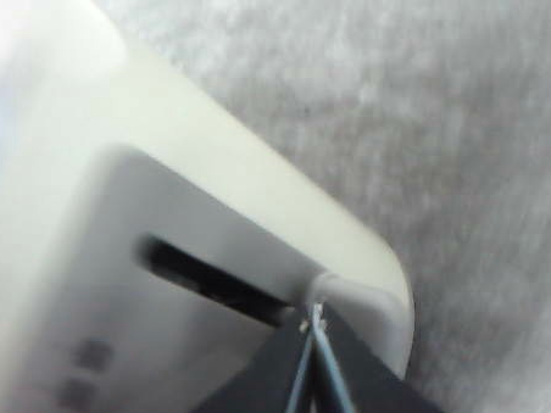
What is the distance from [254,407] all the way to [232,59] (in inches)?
13.74

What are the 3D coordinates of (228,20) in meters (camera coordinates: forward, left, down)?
(0.432, 0.036, -0.144)

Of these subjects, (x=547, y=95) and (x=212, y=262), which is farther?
(x=547, y=95)

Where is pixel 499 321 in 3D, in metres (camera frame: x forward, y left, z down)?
(0.203, -0.085, 0.043)

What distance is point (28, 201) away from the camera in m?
0.099

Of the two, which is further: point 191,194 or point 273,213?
point 273,213

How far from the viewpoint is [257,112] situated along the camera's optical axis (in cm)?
35.5

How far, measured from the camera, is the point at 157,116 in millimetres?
121

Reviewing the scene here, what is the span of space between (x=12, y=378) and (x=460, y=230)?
18.0 cm

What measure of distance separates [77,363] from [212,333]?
3.3cm

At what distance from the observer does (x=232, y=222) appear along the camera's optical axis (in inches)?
5.19

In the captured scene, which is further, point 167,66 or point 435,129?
point 435,129

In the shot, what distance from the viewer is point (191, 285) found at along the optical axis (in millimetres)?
133

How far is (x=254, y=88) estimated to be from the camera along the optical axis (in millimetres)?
370

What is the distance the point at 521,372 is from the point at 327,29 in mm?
239

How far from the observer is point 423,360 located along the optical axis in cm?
21.5

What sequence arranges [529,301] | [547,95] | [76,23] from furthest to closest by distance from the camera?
1. [547,95]
2. [529,301]
3. [76,23]

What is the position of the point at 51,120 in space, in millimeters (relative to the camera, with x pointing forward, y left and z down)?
(102, 40, -15)

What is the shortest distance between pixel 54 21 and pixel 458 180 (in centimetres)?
18.2

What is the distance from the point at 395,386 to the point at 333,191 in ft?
0.651

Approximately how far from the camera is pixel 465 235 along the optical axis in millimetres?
227

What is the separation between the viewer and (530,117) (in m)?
0.231

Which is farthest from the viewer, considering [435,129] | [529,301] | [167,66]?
[435,129]
